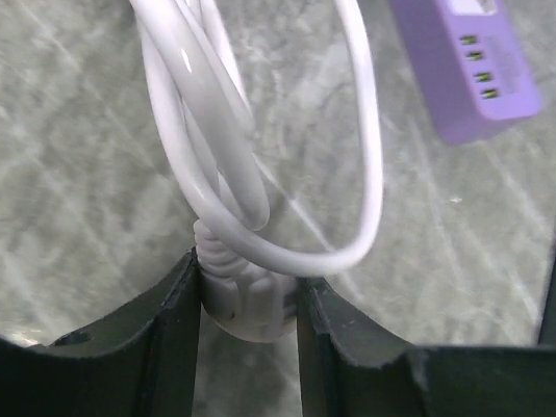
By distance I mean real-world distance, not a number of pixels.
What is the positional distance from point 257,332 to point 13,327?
0.277 ft

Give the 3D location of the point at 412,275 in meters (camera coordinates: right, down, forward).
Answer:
(0.067, 0.033, 0.202)

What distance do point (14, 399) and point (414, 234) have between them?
195 mm

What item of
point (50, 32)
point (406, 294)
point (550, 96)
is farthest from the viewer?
point (550, 96)

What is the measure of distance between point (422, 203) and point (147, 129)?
14.2 centimetres

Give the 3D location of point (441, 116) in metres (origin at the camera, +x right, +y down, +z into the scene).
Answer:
(0.090, -0.050, 0.227)

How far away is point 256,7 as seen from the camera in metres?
0.210

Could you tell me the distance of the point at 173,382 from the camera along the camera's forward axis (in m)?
0.090

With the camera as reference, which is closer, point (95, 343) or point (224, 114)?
point (95, 343)

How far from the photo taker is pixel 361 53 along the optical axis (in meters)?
0.136

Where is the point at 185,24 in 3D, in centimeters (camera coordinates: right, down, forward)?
(-1.9, -3.7, 8.2)

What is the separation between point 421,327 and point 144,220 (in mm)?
138

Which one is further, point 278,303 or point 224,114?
point 278,303

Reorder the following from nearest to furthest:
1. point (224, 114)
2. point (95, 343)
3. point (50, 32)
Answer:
1. point (95, 343)
2. point (224, 114)
3. point (50, 32)

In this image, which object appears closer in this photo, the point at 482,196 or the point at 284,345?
the point at 284,345

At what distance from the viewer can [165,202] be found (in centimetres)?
16.7

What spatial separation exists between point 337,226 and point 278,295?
0.070 m

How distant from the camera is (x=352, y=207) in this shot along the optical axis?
0.199 meters

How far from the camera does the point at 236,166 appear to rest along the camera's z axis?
99 millimetres

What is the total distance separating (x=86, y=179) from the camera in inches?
6.21

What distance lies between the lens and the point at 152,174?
168mm

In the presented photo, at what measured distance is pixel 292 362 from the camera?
16.8 cm

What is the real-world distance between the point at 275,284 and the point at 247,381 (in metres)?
0.052
